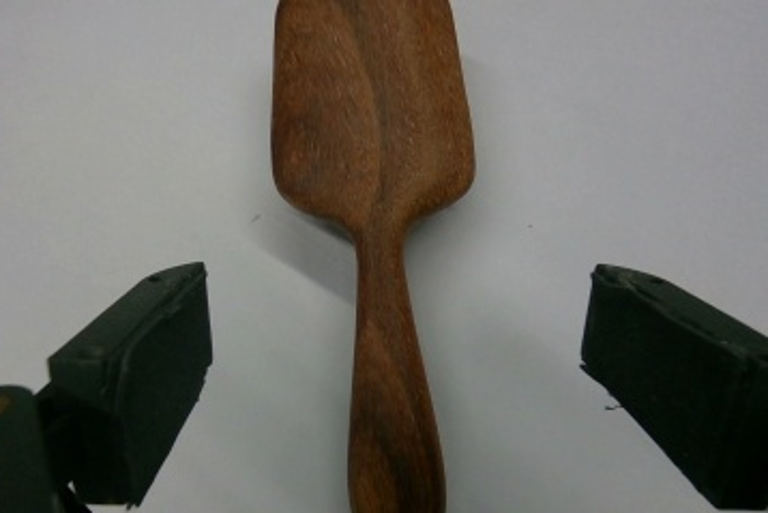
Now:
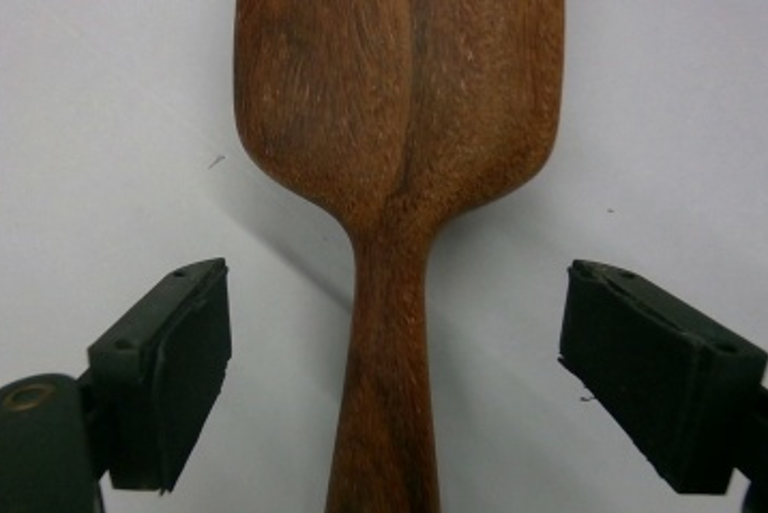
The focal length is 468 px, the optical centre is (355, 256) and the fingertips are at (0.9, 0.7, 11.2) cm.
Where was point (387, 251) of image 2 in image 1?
[375, 237]
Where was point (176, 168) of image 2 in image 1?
[227, 225]
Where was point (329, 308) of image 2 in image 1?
[339, 305]
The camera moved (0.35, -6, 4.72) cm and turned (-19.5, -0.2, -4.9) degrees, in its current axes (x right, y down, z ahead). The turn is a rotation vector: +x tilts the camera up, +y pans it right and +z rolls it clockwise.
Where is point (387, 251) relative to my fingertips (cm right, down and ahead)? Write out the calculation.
Same point in image 1: (375, 237)
Lens distortion: small
With the camera's turn undone = (375, 237) rotated by (19.5, 0.2, 4.9) degrees = (387, 71)
Shift in y = 71 − 251 = -180 px
Pixels from centre = 71 − 256 = -185 px
Depth = (focal length × move down − pixels from centre × move ahead) / shift = (468 × (-6) − (-185) × 4.72) / (-180) = (-2808 − (-873.2)) / (-180) = -1934.8 / (-180) = 10.7 cm
Right of the camera = (x − centre x) × depth / focal length = (387 − 355) × 10.7 / 468 = 0.7 cm
Down from the camera = (y − centre y) × depth / focal length = (251 − 256) × 10.7 / 468 = -0.1 cm
From the fingertips = (right, down, depth) − fingertips = (0.7, -0.1, 10.7) − (0.9, 0.7, 11.2) = (-0.2, -0.8, -0.5) cm
Would closing now pinch that exact spot? yes
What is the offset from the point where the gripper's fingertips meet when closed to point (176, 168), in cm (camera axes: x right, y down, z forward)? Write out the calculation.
Same point in image 1: (227, 225)
Lens distortion: small
With the camera's turn undone = (227, 225) rotated by (19.5, 0.2, 4.9) degrees = (228, 43)
Shift in y = 43 − 168 = -125 px
Pixels from centre = 43 − 256 = -213 px
Depth = (focal length × move down − pixels from centre × move ahead) / shift = (468 × (-6) − (-213) × 4.72) / (-125) = (-2808 − (-1005.36)) / (-125) = -1802.64 / (-125) = 14.4 cm
Right of the camera = (x − centre x) × depth / focal length = (176 − 355) × 14.4 / 468 = -5.5 cm
Down from the camera = (y − centre y) × depth / focal length = (168 − 256) × 14.4 / 468 = -2.7 cm
From the fingertips = (right, down, depth) − fingertips = (-5.5, -2.7, 14.4) − (0.9, 0.7, 11.2) = (-6.4, -3.4, 3.2) cm
Would closing now pinch that exact spot? no
